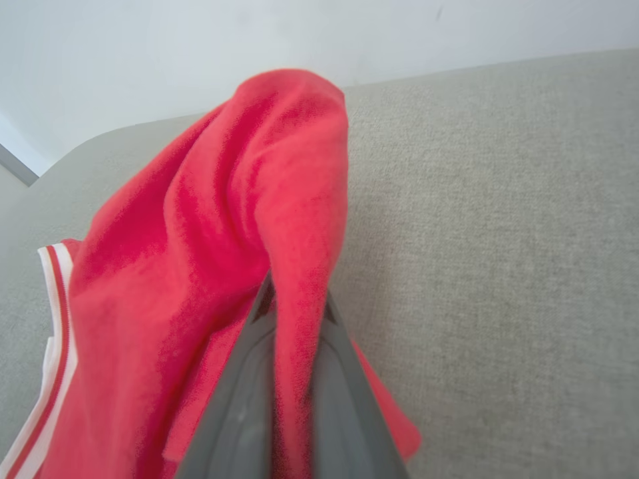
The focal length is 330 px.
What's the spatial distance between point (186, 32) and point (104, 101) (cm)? 27.3
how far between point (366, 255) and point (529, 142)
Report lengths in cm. 11.2
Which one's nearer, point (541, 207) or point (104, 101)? point (541, 207)
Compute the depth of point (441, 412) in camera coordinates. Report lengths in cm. 11.4
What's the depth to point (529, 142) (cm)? 18.7
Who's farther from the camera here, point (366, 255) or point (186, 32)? point (186, 32)
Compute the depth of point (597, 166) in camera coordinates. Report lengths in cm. 16.1
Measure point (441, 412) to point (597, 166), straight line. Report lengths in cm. 14.0
